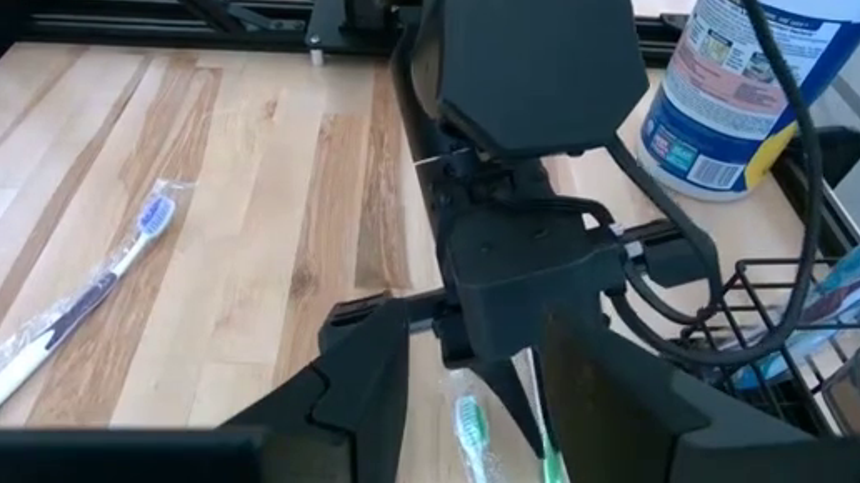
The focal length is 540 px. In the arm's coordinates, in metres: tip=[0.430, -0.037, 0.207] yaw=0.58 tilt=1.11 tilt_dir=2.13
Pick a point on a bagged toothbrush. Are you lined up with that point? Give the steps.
Bagged toothbrush: at (7, 367)
Where the gripper would land if lowered straight down: below the image
Offset right in the image ≈ -0.245 m
Offset up in the image ≈ 0.093 m
Image right, in the arm's axes = (cos(yaw), sin(yaw)) = (cos(0.58), sin(0.58)) = (0.836, 0.548)
Image up, in the arm's axes = (-sin(yaw), cos(yaw)) = (-0.548, 0.836)
Move = offset right · image right + offset up · image up = -0.245 · (0.836, 0.548) + 0.093 · (-0.548, 0.836) = (-0.256, -0.057) m
New position = tip + move = (0.430, -0.037) + (-0.256, -0.057) = (0.174, -0.094) m
Length of the move = √((-0.256)² + (-0.057)²) = 0.262 m
Lined up (within 0.02 m)? 0.262 ≥ 0.02, so no
